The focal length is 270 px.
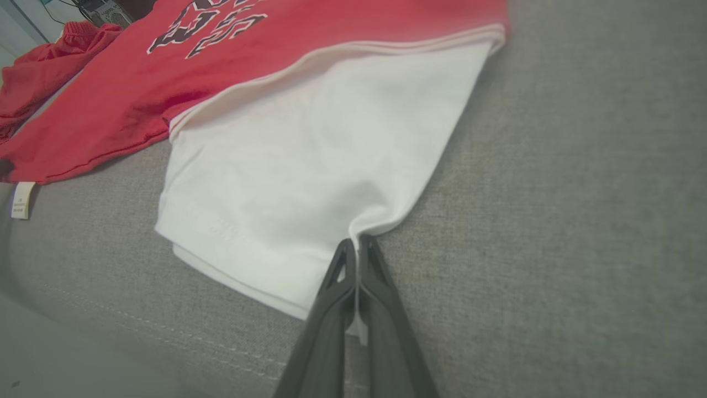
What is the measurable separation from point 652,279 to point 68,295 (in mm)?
247

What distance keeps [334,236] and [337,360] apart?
4.3cm

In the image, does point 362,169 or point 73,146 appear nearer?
point 362,169

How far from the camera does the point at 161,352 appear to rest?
110mm

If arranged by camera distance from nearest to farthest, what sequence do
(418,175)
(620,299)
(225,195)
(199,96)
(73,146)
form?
(620,299) → (418,175) → (225,195) → (199,96) → (73,146)

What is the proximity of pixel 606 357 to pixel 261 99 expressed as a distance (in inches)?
5.83

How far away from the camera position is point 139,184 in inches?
5.91

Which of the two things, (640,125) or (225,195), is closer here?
(640,125)

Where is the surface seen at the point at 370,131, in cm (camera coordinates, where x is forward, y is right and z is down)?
(10.0, 0.7, -2.4)

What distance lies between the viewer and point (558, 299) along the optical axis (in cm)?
6.7

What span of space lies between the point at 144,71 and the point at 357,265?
0.810ft

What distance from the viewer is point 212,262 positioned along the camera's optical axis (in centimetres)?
10.8

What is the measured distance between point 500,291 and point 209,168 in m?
0.122

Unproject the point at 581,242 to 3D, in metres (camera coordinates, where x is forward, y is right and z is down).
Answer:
(0.070, 0.060, 0.012)

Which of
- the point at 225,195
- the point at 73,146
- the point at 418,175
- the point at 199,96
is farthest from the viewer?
the point at 73,146

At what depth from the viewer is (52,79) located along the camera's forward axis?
0.337 m

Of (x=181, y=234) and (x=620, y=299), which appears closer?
(x=620, y=299)

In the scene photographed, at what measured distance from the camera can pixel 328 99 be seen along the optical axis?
0.362ft

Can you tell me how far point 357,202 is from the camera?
0.094m

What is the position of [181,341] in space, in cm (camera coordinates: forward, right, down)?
(10.7, -6.8, 5.7)

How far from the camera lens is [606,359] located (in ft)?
0.198

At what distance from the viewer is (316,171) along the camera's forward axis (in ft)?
0.337

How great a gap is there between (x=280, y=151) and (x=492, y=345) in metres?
0.098
